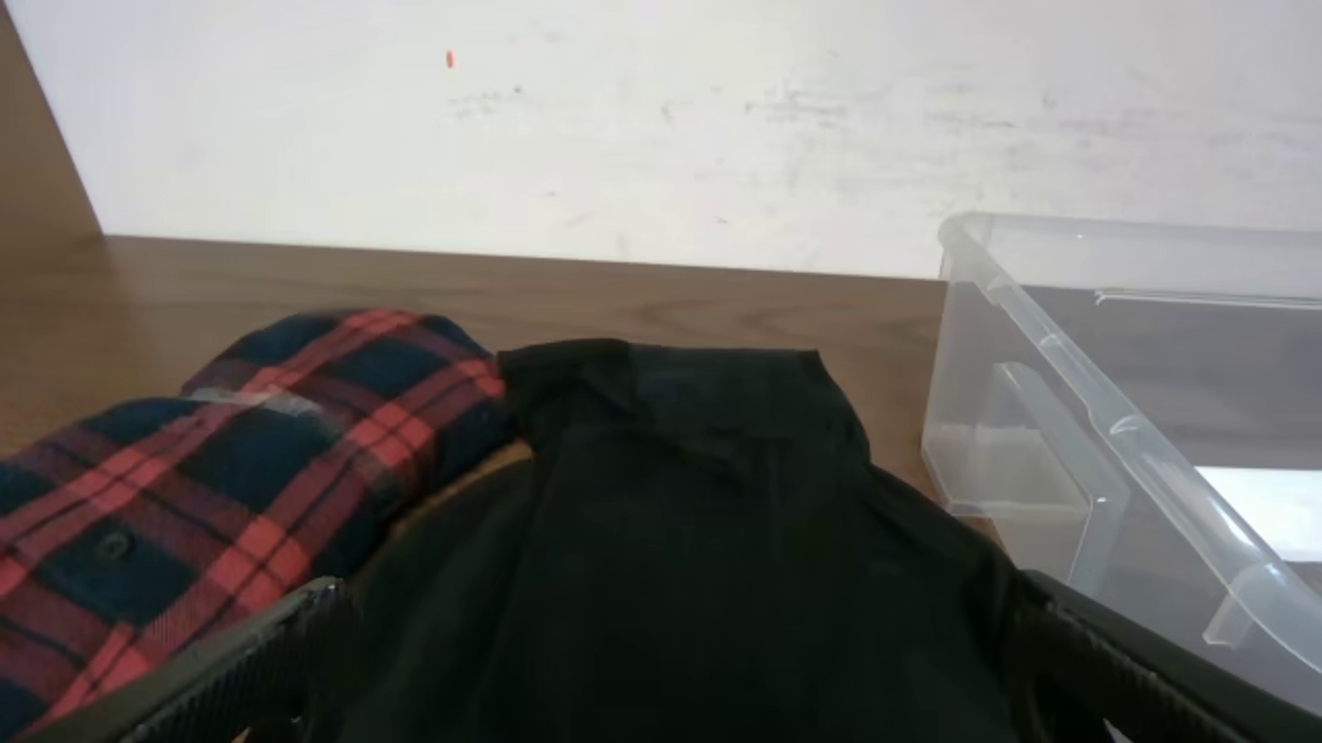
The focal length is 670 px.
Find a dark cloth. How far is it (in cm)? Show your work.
Location: (690, 580)
Opposite edges: (397, 541), (986, 541)
Size in pixels = 986 - 397 = 589 px
Actual size ≈ 24.2 cm
Depth = focal length * actual size / size in pixels = 670 * 24.2 / 589 = 27.5 cm
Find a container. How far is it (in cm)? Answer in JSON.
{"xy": [1122, 430], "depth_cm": 20.2}
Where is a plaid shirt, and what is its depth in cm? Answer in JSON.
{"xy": [217, 494], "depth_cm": 25.1}
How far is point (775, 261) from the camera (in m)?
0.59
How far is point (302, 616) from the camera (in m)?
0.09
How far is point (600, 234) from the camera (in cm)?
58.4
